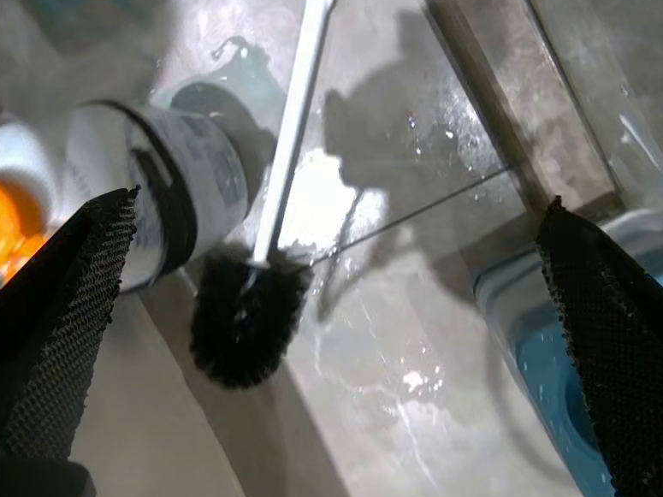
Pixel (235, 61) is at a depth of 405 millimetres.
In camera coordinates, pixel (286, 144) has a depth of 414 millimetres.
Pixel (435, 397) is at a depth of 452 millimetres.
